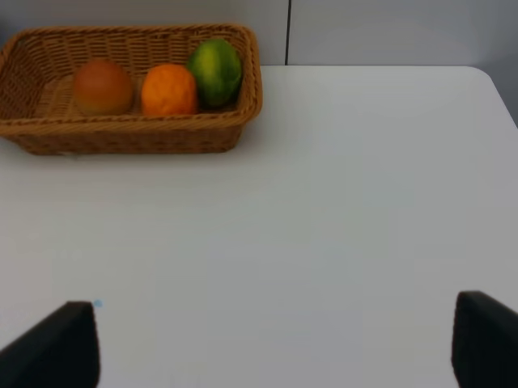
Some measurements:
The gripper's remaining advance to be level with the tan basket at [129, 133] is 38.1 cm.
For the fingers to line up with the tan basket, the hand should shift 13.3 cm left.
